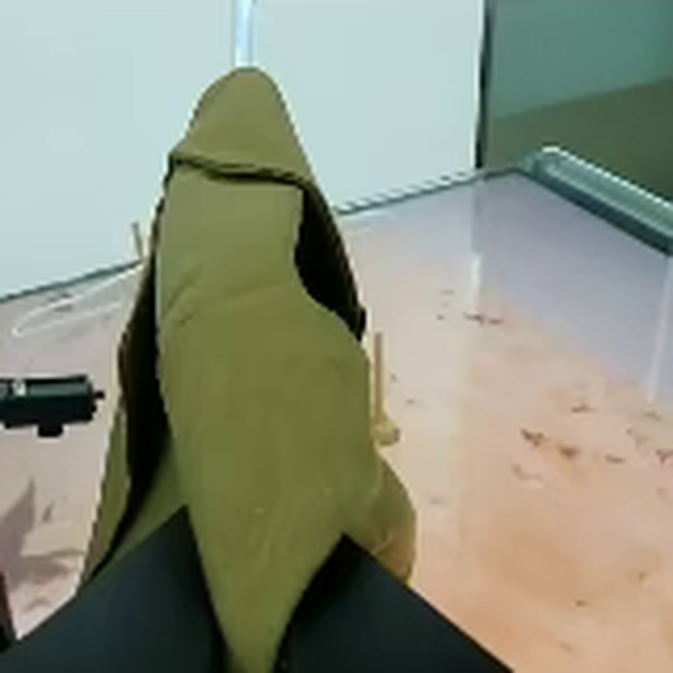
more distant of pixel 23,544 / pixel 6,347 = Pixel 6,347.
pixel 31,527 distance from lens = 751 millimetres.
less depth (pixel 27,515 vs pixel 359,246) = Pixel 27,515.
